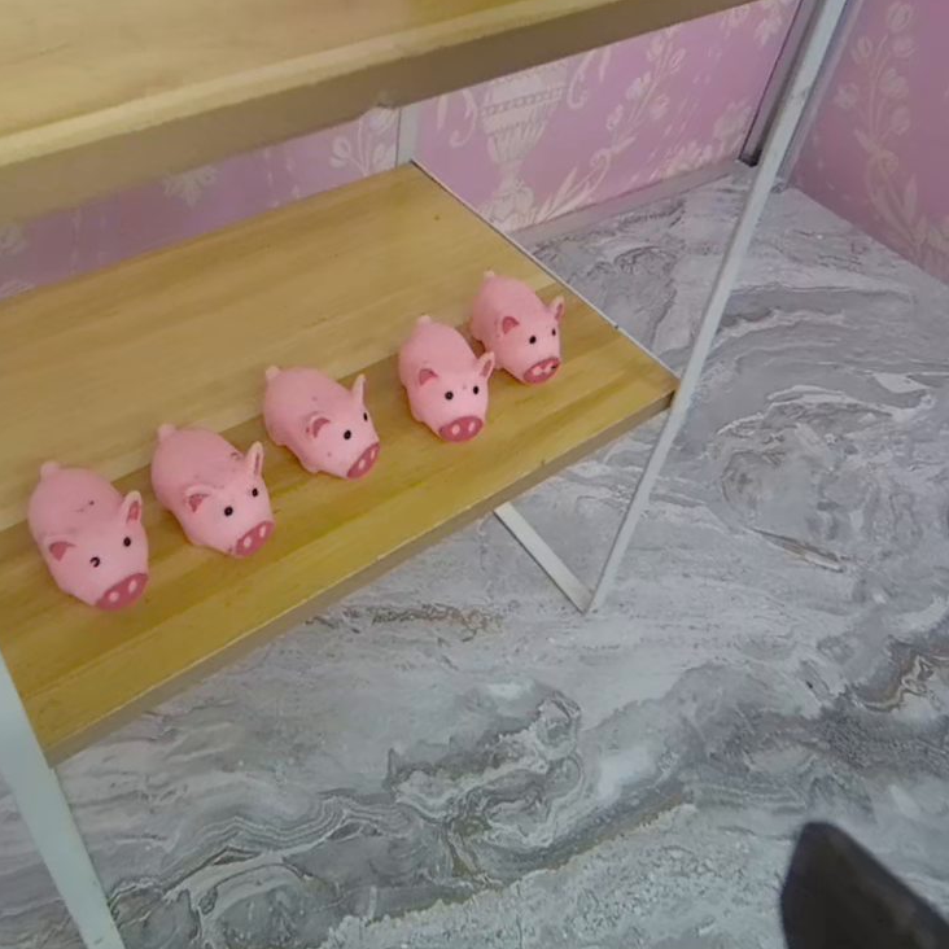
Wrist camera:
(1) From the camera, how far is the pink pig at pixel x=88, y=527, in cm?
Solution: Roughly 27.4 cm
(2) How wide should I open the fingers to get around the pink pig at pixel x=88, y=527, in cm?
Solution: Roughly 4.0 cm
